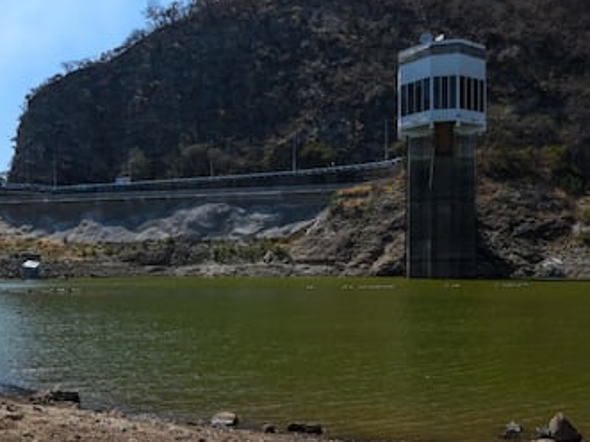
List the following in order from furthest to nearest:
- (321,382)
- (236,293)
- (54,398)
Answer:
1. (236,293)
2. (321,382)
3. (54,398)

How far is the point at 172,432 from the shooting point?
43.5ft

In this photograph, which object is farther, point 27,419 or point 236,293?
point 236,293

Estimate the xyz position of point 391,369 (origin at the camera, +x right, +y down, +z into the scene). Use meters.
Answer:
(2.78, 4.44, 22.53)

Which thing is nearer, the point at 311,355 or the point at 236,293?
the point at 311,355

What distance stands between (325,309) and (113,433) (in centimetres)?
3335

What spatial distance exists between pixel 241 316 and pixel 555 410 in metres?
24.8

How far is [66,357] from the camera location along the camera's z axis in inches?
989

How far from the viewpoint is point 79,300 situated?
5330 cm

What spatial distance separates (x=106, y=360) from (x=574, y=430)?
1517 centimetres

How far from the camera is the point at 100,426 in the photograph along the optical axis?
12940 mm

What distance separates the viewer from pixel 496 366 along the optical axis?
22.9 meters

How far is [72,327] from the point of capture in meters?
34.7

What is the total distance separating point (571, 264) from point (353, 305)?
3923 cm

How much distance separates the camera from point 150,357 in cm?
2507

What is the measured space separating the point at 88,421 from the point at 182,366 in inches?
390

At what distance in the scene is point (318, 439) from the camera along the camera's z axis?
563 inches

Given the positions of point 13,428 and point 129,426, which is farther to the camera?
point 129,426

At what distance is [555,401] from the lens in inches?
703

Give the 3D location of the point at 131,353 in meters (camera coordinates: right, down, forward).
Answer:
(-5.76, 4.67, 25.89)

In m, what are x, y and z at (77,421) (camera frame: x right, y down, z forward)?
(-3.91, 3.61, 13.11)

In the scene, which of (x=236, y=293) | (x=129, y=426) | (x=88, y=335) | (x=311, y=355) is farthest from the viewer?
(x=236, y=293)

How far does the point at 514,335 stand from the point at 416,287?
35.9 metres
